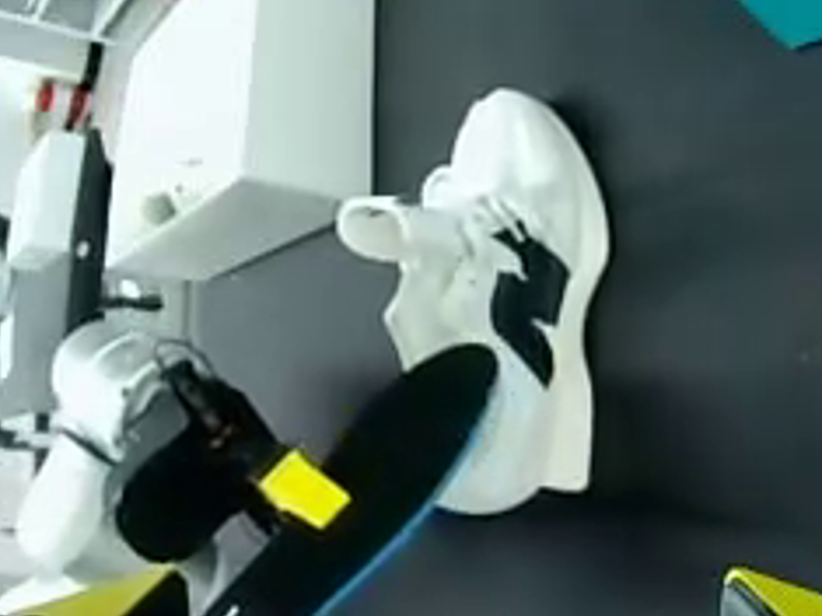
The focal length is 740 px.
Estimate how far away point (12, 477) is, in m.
3.27
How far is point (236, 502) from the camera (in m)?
0.41
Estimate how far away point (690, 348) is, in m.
0.44
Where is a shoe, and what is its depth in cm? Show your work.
Location: (505, 239)
Edges: (450, 162), (576, 492)
Apparent size = √((576 - 450)² + (492 - 162)²) = 353 px
Actual size ≈ 23.2 cm
Distance from the camera = focal length · actual size / apparent size = 740 · 23.2 / 353 = 48.6 cm
